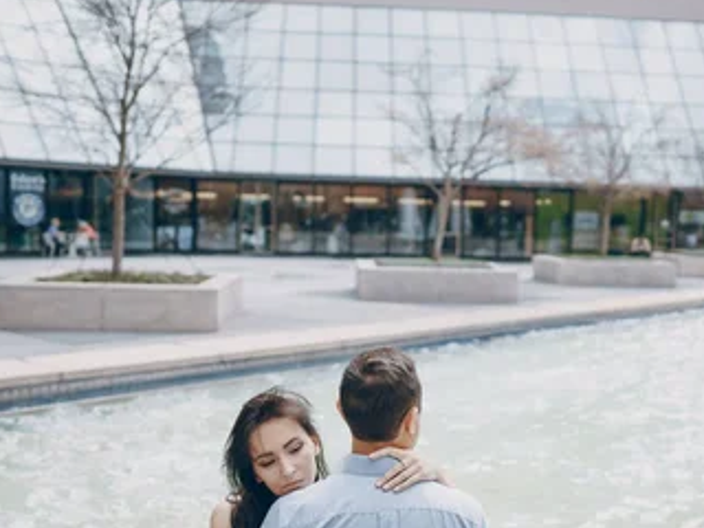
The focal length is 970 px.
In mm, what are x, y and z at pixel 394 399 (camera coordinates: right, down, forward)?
(98, 307, 2179)

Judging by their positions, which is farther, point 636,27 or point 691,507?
point 636,27

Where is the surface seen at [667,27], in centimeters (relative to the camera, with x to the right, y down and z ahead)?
(1259, -942, 3835)

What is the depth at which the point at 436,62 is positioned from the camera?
114ft

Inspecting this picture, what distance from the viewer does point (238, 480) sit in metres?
2.35

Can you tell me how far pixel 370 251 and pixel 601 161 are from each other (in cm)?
856

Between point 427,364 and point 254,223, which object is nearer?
point 427,364

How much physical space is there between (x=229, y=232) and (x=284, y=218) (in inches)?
76.2

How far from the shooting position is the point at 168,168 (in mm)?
31113

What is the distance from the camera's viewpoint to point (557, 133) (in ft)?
103

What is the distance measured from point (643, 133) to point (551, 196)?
3832 mm

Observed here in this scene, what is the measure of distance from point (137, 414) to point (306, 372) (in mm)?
2744

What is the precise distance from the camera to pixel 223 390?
34.4 feet

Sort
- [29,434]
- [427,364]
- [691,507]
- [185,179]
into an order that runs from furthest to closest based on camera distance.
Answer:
[185,179] → [427,364] → [29,434] → [691,507]

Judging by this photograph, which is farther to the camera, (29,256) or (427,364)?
(29,256)

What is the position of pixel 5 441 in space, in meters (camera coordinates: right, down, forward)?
(-2.89, 1.48, 8.16)

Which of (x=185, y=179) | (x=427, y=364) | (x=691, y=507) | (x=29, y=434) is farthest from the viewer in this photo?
(x=185, y=179)

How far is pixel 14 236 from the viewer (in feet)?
96.7

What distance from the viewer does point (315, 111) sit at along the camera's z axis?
110ft

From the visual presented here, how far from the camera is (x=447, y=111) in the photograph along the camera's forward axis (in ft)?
107

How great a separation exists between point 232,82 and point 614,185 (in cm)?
1374

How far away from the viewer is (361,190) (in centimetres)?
3361

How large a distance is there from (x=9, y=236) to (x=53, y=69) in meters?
5.29
